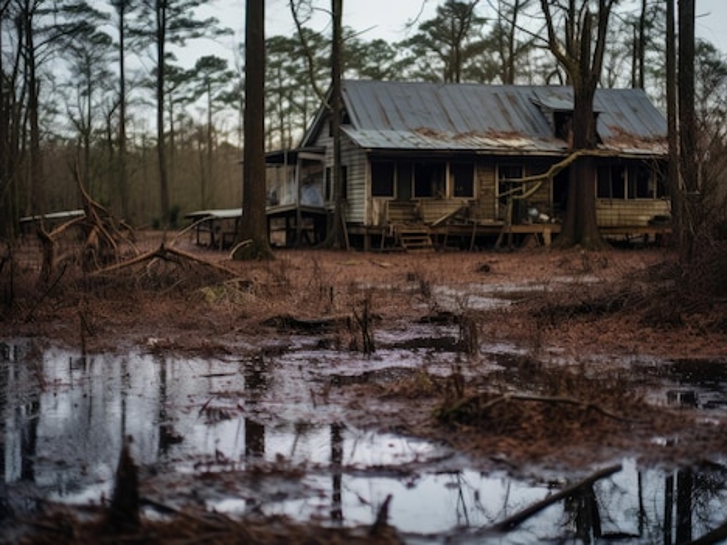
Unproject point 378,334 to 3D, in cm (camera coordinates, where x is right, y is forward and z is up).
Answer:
(17, 1016, -73)

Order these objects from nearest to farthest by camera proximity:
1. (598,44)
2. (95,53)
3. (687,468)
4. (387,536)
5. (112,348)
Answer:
1. (387,536)
2. (687,468)
3. (112,348)
4. (598,44)
5. (95,53)

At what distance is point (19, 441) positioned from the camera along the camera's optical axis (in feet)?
17.5

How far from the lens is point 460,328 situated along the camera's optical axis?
31.9ft

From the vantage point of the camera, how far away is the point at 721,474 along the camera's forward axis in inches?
179

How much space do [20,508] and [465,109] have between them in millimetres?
30902

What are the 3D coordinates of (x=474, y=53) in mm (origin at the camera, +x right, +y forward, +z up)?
(6080, 47071, 11988)

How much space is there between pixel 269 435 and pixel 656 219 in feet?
100

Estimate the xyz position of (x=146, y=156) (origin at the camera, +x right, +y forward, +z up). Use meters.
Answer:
(-14.93, 59.89, 8.03)

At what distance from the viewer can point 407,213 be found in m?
31.0

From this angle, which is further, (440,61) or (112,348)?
(440,61)

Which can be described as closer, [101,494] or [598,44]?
[101,494]

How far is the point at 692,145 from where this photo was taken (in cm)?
1302

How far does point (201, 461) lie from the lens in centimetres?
482

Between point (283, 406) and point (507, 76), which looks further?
point (507, 76)

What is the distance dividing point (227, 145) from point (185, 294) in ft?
171

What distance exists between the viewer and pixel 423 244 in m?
29.2

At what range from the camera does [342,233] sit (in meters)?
30.1

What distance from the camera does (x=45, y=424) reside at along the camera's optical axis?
5.77m

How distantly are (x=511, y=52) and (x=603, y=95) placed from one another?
810 cm

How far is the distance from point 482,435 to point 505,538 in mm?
1588

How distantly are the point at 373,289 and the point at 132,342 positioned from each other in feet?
20.6

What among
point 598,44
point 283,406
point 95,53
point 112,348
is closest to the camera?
point 283,406
